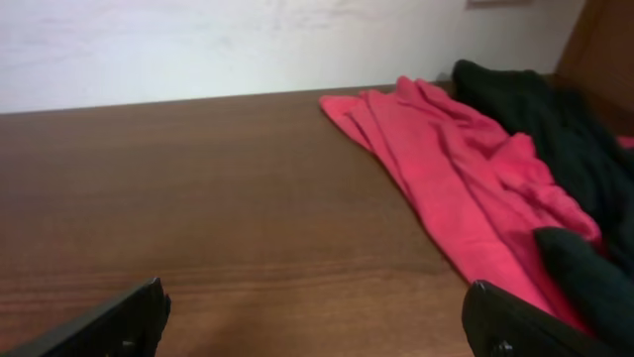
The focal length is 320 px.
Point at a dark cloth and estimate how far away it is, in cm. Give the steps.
Location: (601, 297)
Opposite edges: (570, 301), (615, 266)
Size in pixels = √((615 − 570)² + (301 − 266)²) = 57 px
Actual size ≈ 4.0 cm
Distance = focal length × actual size / size in pixels = 320 × 4.0 / 57 = 22.5 cm
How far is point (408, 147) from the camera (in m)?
0.42
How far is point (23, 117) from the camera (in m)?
0.57
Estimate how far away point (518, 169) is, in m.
0.36
